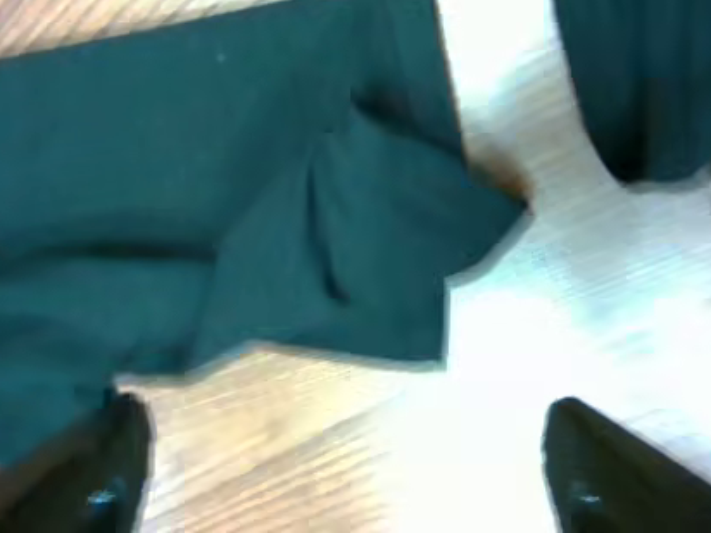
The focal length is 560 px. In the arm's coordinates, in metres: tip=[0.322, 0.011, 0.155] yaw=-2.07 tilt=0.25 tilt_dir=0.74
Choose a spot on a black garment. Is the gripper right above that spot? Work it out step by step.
Black garment: at (102, 207)
Spot straight below the gripper: (434, 173)
Gap right in the picture ~ -0.175 m
Gap up in the picture ~ -0.030 m
Picture right, in the arm's axes = (cos(yaw), sin(yaw)) = (cos(-2.07), sin(-2.07)) = (-0.479, -0.878)
Picture up, in the arm's axes = (-sin(yaw), cos(yaw)) = (0.878, -0.479)
Move = gap right * picture right + gap up * picture up = -0.175 * (-0.479, -0.878) + (-0.030) * (0.878, -0.479) = (0.057, 0.168) m
Goal = tip + move = (0.322, 0.011) + (0.057, 0.168) = (0.379, 0.179) m
Distance to move = sqrt(0.057**2 + 0.168**2) = 0.177 m
Lined up (within 0.02 m)? 0.177 >= 0.02, so no
